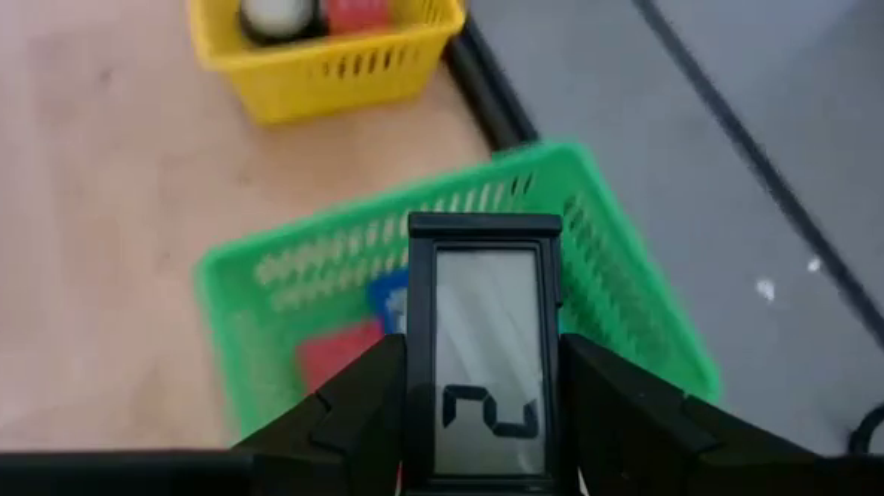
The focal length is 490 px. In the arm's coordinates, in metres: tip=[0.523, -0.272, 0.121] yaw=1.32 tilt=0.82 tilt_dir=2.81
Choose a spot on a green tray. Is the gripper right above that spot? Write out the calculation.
Green tray: at (281, 280)
Going straight down, the gripper lands at: (482, 355)
Gap right in the image ≈ -0.064 m
Gap up in the image ≈ 0.047 m
Image right, in the arm's axes = (cos(yaw), sin(yaw)) = (cos(1.32), sin(1.32)) = (0.248, 0.969)
Image up, in the arm's axes = (-sin(yaw), cos(yaw)) = (-0.969, 0.248)
Move = gap right × image right + gap up × image up = -0.064 × (0.248, 0.969) + 0.047 × (-0.969, 0.248) = (-0.061, -0.050) m
Goal = tip + move = (0.523, -0.272) + (-0.061, -0.050) = (0.462, -0.322) m
Length of the move = √((-0.061)² + (-0.050)²) = 0.079 m
Lined up (within 0.02 m)? 0.079 ≥ 0.02, so no
